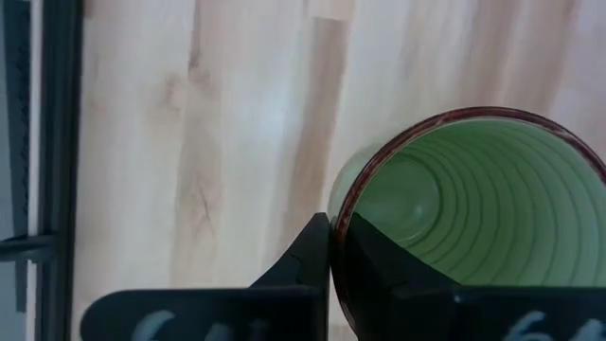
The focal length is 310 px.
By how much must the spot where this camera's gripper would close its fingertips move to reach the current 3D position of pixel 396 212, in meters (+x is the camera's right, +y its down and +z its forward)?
(0.038, 0.002, 0.053)

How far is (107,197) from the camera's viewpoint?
0.284 meters

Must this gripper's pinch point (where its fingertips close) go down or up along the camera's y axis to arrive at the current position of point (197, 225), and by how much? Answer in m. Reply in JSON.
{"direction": "down", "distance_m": 0.029}

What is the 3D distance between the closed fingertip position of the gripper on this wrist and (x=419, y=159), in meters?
0.071

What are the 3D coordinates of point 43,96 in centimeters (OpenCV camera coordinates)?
(-22.5, -6.6, 25.9)

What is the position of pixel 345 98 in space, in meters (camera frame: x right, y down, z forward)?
(0.033, -0.064, 0.261)

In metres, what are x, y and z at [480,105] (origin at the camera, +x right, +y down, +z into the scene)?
(0.147, -0.057, 0.256)

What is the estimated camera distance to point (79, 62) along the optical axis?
267mm

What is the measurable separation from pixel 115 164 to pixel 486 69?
1.094 feet

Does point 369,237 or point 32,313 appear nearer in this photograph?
point 369,237

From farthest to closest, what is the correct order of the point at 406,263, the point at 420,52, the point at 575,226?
the point at 420,52 → the point at 575,226 → the point at 406,263

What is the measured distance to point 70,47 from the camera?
0.852 ft

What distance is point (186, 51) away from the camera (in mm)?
261

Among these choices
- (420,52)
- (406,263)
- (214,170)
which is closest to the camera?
(406,263)

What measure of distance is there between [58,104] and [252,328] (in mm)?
317

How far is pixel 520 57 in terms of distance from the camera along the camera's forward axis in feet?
0.817

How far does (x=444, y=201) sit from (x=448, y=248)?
0.93 inches

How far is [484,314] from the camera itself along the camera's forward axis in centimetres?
3.6

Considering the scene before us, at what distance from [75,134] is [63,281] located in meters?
0.143

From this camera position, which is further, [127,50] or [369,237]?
[127,50]

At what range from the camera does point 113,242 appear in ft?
0.954

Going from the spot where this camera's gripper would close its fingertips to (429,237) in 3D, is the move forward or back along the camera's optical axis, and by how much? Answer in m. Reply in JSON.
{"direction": "forward", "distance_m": 0.048}

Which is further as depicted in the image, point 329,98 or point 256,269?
point 256,269

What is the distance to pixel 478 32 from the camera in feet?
0.813

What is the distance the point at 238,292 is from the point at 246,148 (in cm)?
24.3

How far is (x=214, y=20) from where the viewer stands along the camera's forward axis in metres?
0.256

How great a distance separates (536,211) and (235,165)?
0.219 meters
